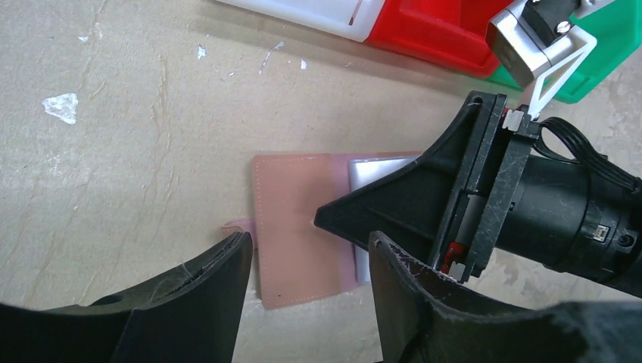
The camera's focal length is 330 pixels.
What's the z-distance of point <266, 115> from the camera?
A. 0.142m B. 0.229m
B
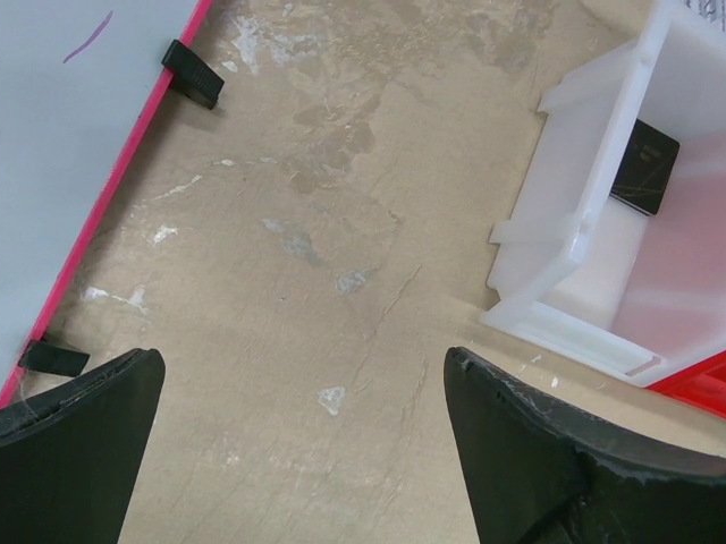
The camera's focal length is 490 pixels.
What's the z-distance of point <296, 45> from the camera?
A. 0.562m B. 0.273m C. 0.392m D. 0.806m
B
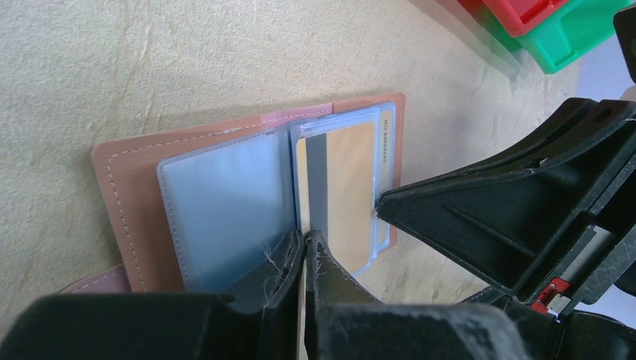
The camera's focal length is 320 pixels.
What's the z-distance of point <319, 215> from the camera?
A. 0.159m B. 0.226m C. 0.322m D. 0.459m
A
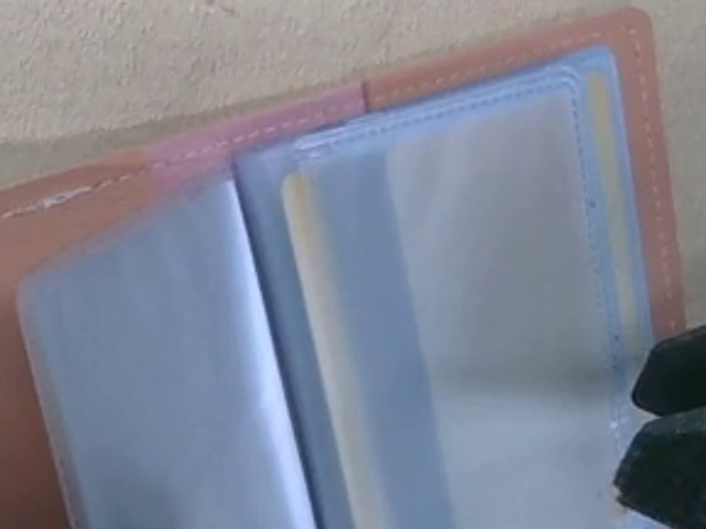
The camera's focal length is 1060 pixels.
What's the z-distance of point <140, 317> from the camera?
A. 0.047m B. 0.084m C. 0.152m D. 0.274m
C
